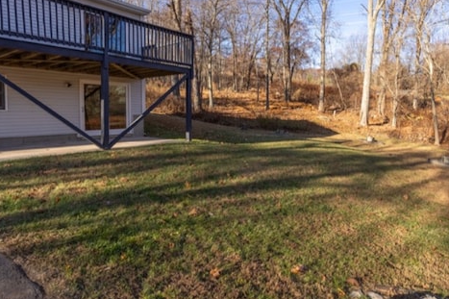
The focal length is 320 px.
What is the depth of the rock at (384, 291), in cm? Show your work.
Edges: (372, 288), (393, 291)
Physical size: about 17.9 cm
Size in the image = sqrt((393 - 372)^2 + (291 - 288)^2) = 21 px
Distance = focal length * physical size / size in the image = 320 * 17.9 / 21 = 272.8 cm
